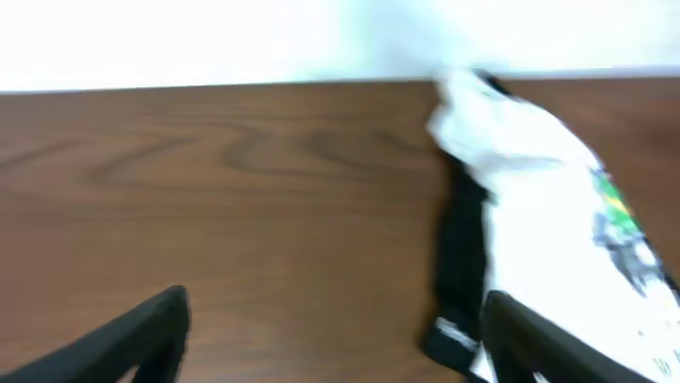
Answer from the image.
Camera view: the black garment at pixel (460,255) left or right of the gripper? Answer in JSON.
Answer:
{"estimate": "right"}
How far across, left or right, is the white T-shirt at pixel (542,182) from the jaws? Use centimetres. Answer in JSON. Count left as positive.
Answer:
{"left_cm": -18.8}
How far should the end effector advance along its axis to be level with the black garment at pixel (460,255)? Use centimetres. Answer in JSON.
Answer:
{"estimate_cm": 20.2}
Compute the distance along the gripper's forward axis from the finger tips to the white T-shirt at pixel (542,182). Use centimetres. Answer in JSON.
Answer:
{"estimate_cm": 22.0}
